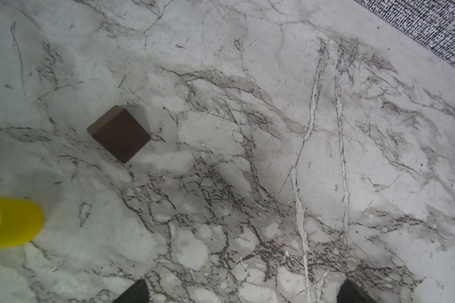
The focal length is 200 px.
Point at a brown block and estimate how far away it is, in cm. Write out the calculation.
Position in the image: (117, 131)
Edges: (104, 147), (134, 119)
Size in the image = sqrt((134 - 104)^2 + (147 - 119)^2) = 41 px
True size: about 2.9 cm
Distance = focal length * true size / size in the image = 200 * 2.9 / 41 = 14.1 cm
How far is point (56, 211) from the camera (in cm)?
14.0
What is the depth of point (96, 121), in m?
0.15
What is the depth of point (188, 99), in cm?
17.8
